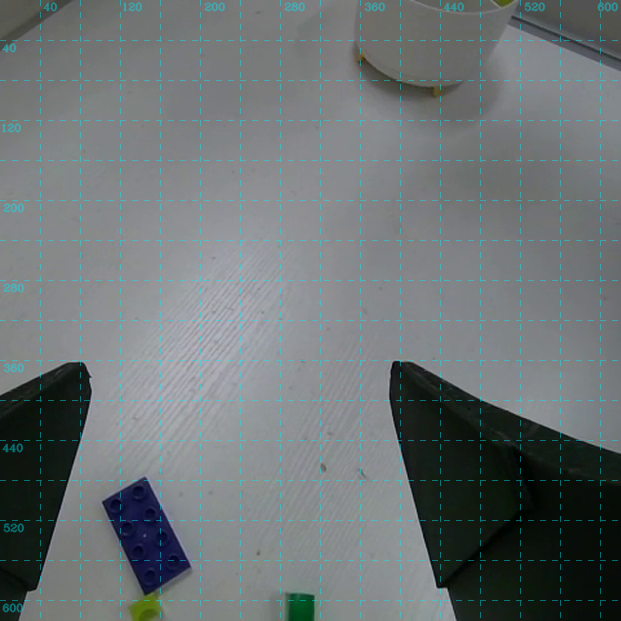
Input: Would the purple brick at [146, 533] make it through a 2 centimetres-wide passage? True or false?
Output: False.
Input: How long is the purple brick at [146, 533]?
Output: I make the purple brick at [146, 533] about 6.3 centimetres.
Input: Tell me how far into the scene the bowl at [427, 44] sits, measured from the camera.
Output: Roughly 46.9 centimetres from the viewpoint.
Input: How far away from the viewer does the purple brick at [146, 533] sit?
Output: It's about 31.7 centimetres away.
